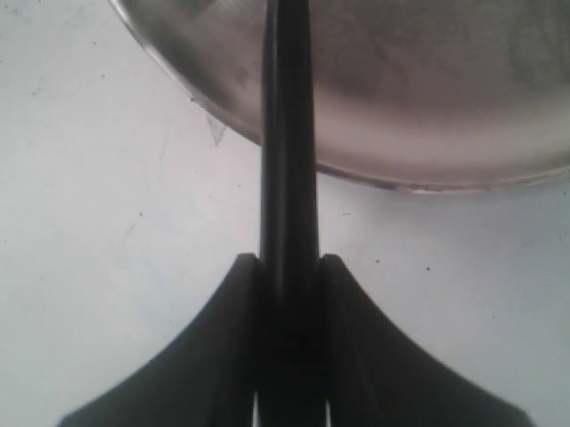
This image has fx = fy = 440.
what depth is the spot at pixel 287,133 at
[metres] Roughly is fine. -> The camera is 0.11 metres from the spot at pixel 287,133.
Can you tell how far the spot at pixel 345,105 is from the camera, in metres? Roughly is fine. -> Around 0.16 metres.
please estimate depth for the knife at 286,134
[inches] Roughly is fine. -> Around 5 inches.
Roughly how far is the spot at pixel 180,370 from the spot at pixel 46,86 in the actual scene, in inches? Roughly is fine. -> About 6 inches.
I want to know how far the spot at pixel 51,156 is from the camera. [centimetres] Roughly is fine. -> 19 centimetres.
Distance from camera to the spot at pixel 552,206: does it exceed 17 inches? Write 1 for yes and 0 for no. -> 0
